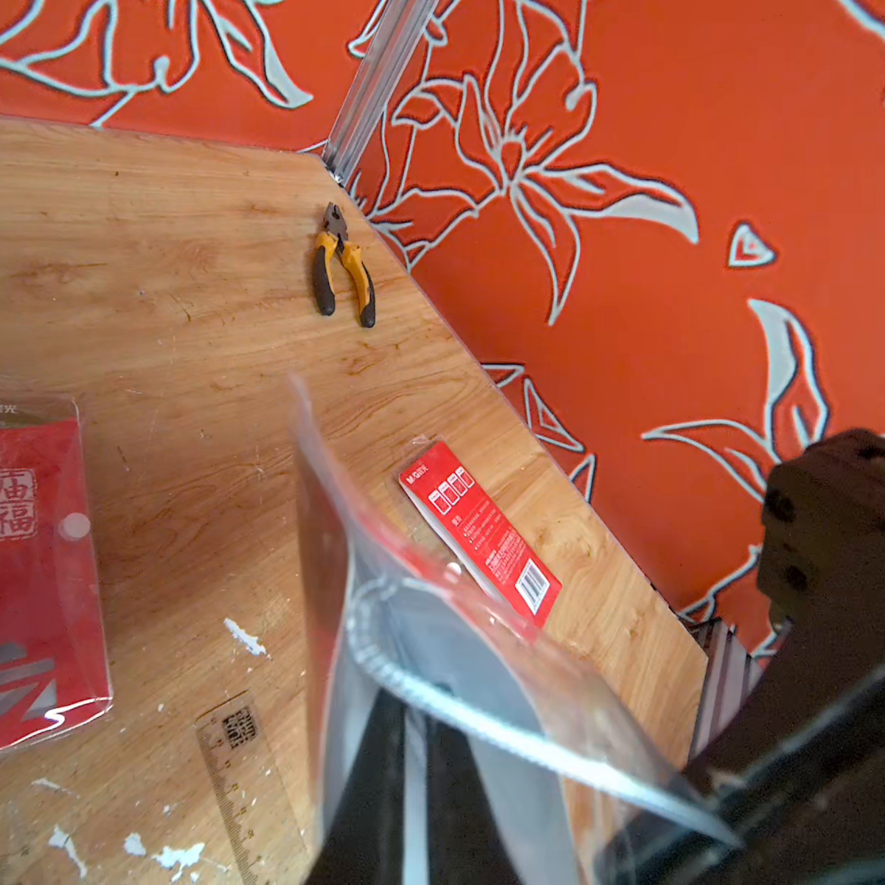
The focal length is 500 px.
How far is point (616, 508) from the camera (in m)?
0.606
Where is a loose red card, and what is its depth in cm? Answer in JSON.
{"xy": [479, 536], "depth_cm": 40.9}
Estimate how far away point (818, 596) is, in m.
0.097
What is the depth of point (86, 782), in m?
0.212
